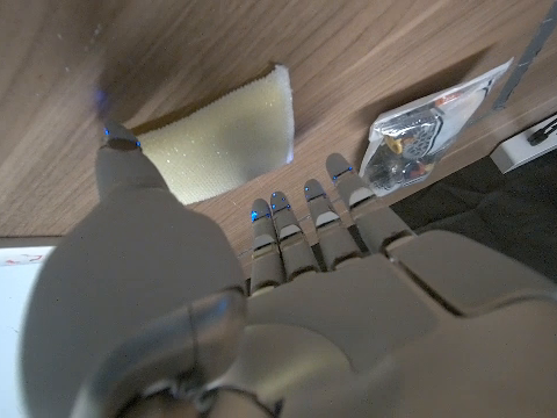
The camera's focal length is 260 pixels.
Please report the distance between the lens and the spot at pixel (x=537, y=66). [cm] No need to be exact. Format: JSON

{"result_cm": 28}

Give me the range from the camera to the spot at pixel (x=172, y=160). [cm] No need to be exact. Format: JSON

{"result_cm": 15}

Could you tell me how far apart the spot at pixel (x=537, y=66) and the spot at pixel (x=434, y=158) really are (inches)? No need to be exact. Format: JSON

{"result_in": 6}

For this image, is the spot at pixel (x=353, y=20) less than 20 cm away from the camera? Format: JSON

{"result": true}

